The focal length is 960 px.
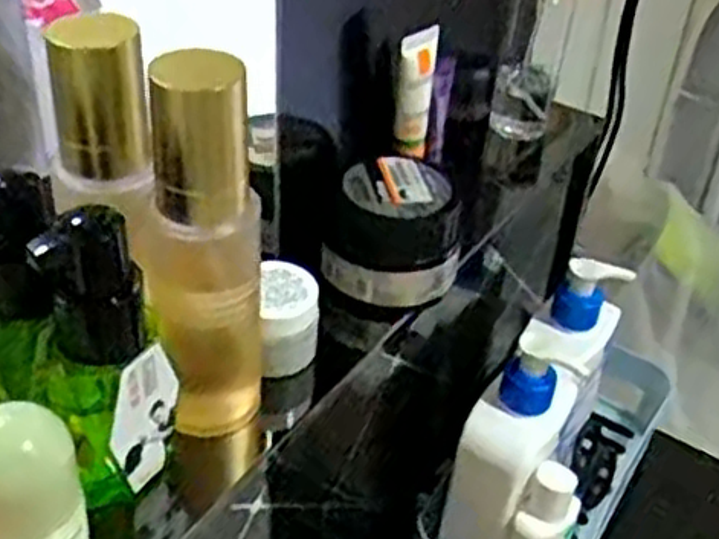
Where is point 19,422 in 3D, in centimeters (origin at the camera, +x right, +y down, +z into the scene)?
(-11.1, 5.0, 31.9)

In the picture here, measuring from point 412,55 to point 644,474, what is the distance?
17.32 inches

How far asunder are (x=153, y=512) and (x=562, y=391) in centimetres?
27.1

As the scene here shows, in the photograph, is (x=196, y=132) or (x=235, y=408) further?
(x=235, y=408)

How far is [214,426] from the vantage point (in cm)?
40.4

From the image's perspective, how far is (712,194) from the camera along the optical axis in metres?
1.363

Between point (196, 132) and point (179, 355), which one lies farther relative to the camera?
point (179, 355)

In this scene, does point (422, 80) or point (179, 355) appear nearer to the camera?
point (179, 355)

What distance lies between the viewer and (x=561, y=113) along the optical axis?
0.664 m

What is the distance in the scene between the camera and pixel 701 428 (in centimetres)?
100.4

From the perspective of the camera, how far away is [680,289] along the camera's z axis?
1.004 metres

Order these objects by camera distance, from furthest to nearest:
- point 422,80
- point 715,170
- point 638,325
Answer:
point 715,170
point 638,325
point 422,80

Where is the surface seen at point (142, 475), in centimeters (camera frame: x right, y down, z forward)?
(-8.1, 7.7, 36.6)

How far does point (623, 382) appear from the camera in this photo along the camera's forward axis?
2.569 feet

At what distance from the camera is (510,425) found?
56.4 cm

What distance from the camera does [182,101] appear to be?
316 mm

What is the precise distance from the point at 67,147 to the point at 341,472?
0.351 m

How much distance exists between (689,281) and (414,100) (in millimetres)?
618

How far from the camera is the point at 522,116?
25.51 inches

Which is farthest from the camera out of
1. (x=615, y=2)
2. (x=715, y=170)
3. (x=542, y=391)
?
(x=715, y=170)

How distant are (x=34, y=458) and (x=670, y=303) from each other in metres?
0.813

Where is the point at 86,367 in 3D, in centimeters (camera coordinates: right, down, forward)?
(-9.4, 3.3, 33.3)

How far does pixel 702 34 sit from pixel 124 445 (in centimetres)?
112.8
